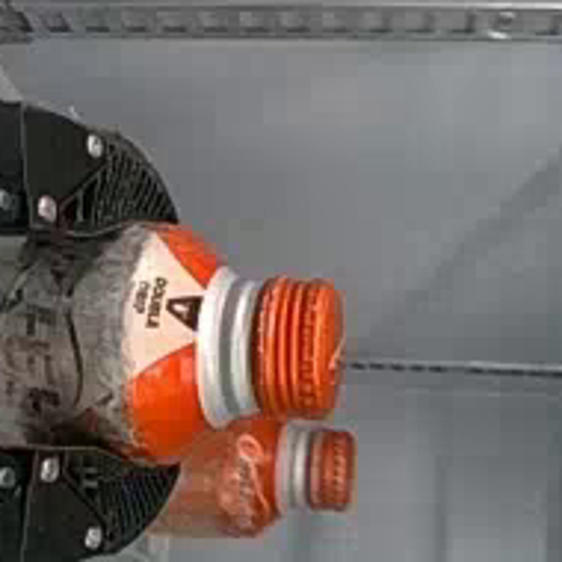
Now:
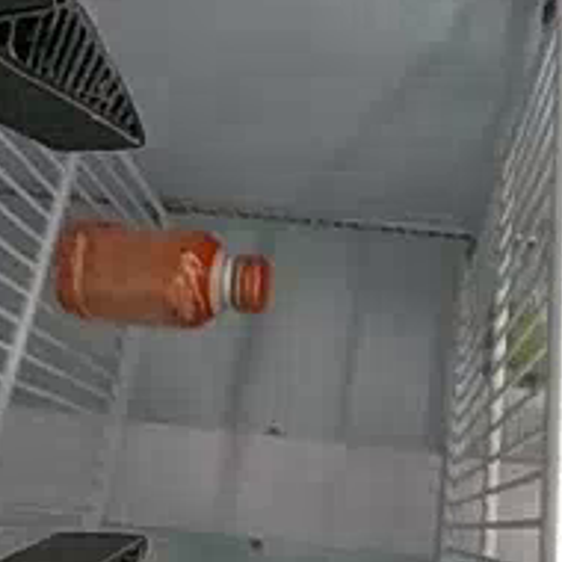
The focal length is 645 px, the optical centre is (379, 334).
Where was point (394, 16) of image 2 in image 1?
[536, 96]
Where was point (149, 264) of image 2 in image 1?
[193, 458]
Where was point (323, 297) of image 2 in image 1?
[401, 462]
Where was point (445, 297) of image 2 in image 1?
[555, 454]
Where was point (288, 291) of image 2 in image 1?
[356, 457]
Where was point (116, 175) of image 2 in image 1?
hidden
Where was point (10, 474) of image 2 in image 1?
out of view
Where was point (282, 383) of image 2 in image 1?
out of view
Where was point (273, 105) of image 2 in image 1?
[350, 229]
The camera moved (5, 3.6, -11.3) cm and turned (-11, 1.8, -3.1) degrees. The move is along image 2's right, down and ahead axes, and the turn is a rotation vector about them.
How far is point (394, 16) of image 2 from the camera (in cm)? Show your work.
In image 1: (536, 96)
Lens distortion: small
With the camera's turn undone = (536, 96) rotated by (11, -1.8, 3.1) degrees = (546, -45)
Shift in x = 546 - 394 = 152 px
Pixels from centre = 546 - 379 = 167 px
Depth = (focal length * move right - pixels from centre * move ahead) / shift = (645 * 5 - 167 * (-11.3)) / 152 = (3225 - (-1887.1)) / 152 = 5112.1 / 152 = 33.6 cm
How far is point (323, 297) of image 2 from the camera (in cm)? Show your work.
In image 1: (401, 462)
Lens distortion: small
With the camera's turn undone = (401, 462) rotated by (11, -1.8, 3.1) degrees = (377, 337)
Shift in x = 377 - 323 = 54 px
Pixels from centre = 377 - 379 = -2 px
Depth = (focal length * move right - pixels from centre * move ahead) / shift = (645 * 5 - (-2) * (-11.3)) / 54 = (3225 - 22.6) / 54 = 3202.4 / 54 = 59.3 cm
